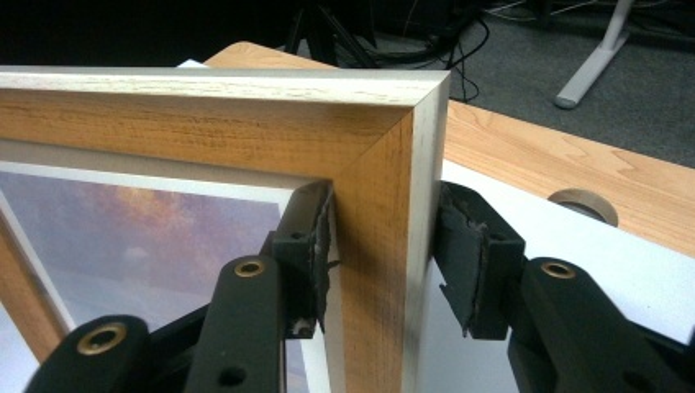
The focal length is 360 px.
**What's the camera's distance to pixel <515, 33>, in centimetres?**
About 152.5 centimetres.

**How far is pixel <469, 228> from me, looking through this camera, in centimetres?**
I'd estimate 7.8 centimetres.

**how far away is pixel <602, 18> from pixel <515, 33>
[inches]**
About 12.7 inches, straight-line.

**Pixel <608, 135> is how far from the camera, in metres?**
It's about 1.093 metres away.

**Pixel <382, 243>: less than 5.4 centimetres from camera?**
no

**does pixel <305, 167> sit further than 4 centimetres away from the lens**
yes

